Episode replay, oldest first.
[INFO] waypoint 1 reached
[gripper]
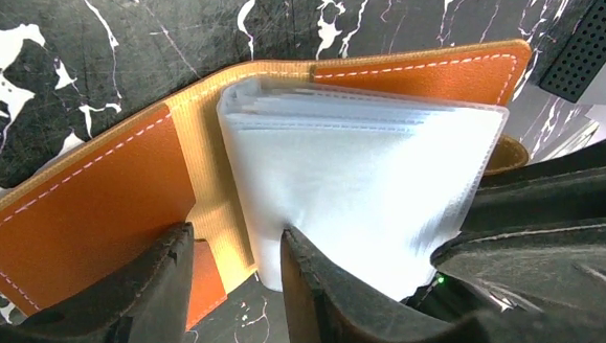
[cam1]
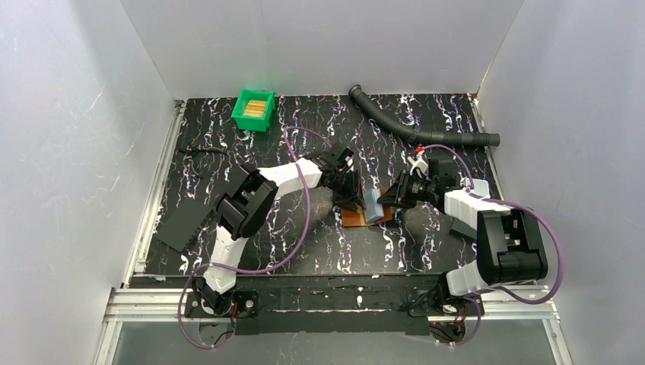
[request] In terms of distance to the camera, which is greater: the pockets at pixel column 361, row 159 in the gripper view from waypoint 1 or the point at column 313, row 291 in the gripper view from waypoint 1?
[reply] the pockets at pixel column 361, row 159 in the gripper view from waypoint 1
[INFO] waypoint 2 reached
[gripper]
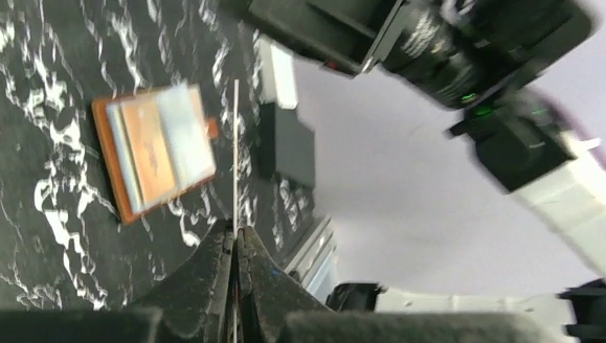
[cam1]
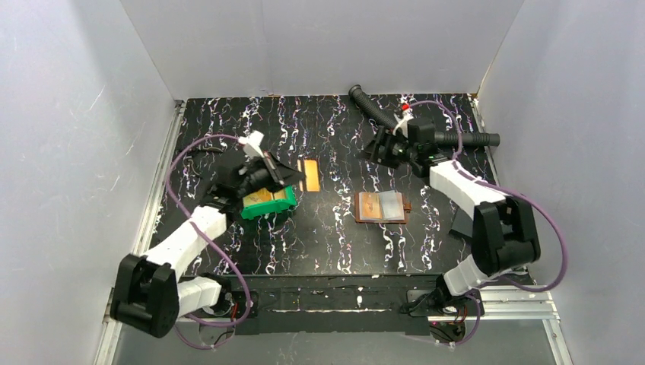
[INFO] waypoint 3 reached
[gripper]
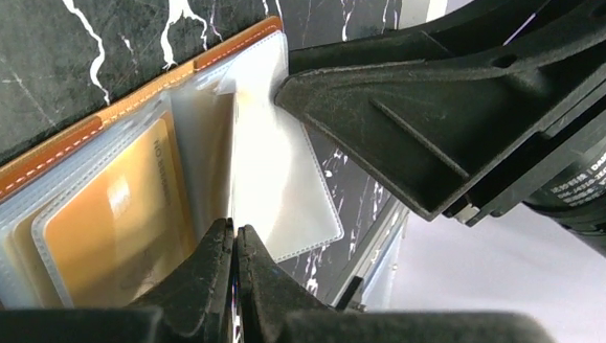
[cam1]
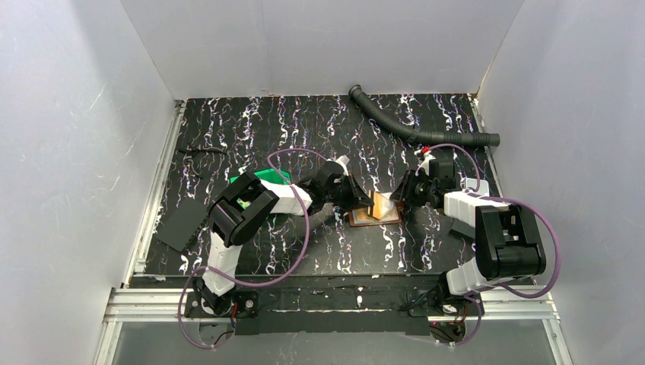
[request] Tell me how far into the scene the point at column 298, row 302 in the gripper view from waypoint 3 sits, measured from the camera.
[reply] 3.3 in
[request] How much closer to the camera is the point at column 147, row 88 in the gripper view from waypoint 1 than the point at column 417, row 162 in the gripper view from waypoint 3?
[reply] 3.2 in
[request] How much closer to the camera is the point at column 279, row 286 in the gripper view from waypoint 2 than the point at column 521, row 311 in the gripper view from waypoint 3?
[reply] 22.3 in
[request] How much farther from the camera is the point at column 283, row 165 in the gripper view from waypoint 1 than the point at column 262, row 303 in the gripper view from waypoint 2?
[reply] 1.8 in
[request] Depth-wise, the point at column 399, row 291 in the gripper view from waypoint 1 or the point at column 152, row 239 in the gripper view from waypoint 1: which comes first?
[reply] the point at column 152, row 239 in the gripper view from waypoint 1
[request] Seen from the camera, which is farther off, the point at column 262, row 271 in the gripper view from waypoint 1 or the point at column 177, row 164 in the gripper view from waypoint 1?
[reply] the point at column 262, row 271 in the gripper view from waypoint 1
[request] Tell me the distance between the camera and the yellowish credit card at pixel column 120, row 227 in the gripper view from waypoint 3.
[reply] 5.0 in
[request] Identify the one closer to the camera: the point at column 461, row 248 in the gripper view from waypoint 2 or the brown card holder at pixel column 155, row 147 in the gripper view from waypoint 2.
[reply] the brown card holder at pixel column 155, row 147 in the gripper view from waypoint 2
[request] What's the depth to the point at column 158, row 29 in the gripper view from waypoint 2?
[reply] 17.3 in
